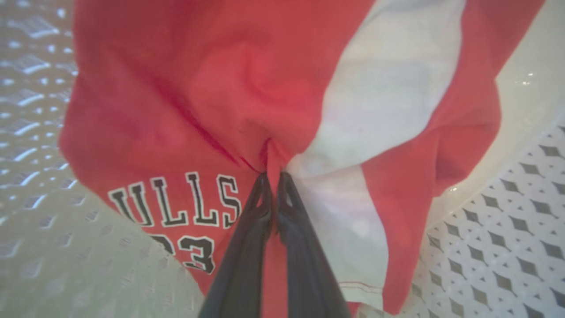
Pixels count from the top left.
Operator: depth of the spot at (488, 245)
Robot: Looks like 10.9 centimetres.
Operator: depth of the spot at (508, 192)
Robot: Looks like 11.1 centimetres.
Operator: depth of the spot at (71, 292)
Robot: Looks like 9.5 centimetres.
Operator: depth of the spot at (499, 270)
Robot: Looks like 10.1 centimetres.
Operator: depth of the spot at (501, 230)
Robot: Looks like 10.7 centimetres.
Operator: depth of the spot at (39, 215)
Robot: Looks like 9.0 centimetres.
